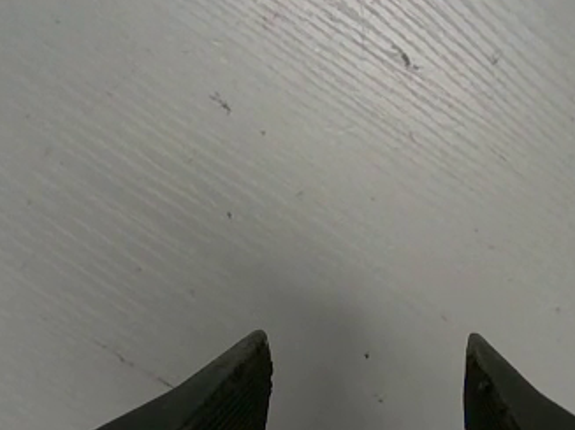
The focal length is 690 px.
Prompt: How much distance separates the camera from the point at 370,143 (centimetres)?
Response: approximately 23 centimetres

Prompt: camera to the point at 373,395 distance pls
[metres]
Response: approximately 0.24 metres

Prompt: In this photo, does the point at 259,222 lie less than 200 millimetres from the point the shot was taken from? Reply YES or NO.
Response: NO

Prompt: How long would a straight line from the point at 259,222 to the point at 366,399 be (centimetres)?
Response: approximately 7 centimetres

